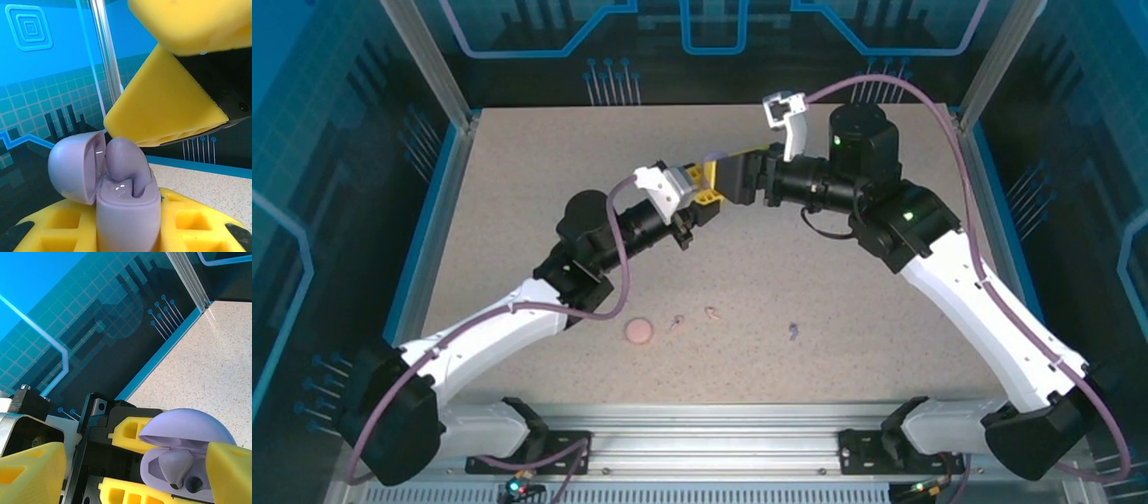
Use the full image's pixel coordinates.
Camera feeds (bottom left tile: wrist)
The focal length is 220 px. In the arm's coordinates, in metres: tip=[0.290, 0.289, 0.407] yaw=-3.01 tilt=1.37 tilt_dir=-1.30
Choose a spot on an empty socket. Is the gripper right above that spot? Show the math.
Empty socket: at (194, 483)
Going straight down, the gripper lands at: (166, 475)
Error right in the image ≈ 0.010 m
Error up in the image ≈ -0.002 m
Image right, in the arm's axes = (cos(yaw), sin(yaw)) = (cos(-3.01), sin(-3.01)) = (-0.991, -0.131)
Image up, in the arm's axes = (-sin(yaw), cos(yaw)) = (0.131, -0.991)
Move = error right × image right + error up × image up = 0.010 × (-0.991, -0.131) + (-0.002) × (0.131, -0.991) = (-0.010, 0.001) m
Goal = tip + move = (0.290, 0.289) + (-0.010, 0.001) = (0.280, 0.290) m
Distance to move = √((-0.010)² + 0.001²) = 0.010 m
Lined up (within 0.02 m)? 0.010 < 0.02, so yes
